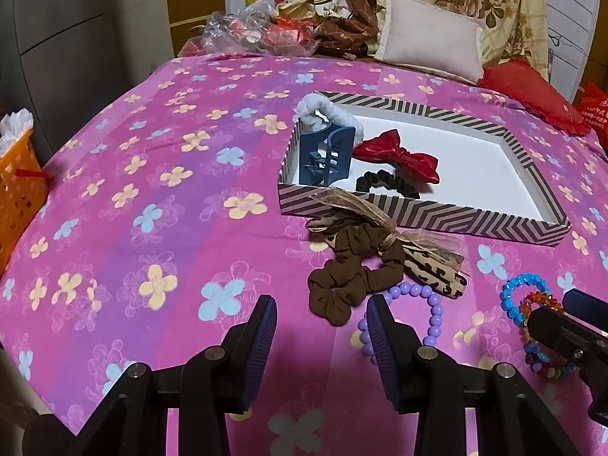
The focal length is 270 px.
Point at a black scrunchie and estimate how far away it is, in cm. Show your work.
Position in the image: (372, 179)
Edges: (357, 179), (413, 186)
Size in the image = √((413 − 357)² + (186 − 179)²) = 56 px
Real size ≈ 5.8 cm
Distance = focal length × real size ÷ size in the image = 270 × 5.8 ÷ 56 = 28.0 cm
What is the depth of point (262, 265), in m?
0.217
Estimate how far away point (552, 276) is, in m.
0.212
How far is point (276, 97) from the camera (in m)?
0.439
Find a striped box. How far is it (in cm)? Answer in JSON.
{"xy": [416, 213], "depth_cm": 22.8}
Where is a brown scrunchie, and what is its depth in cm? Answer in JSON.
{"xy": [343, 283], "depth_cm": 18.9}
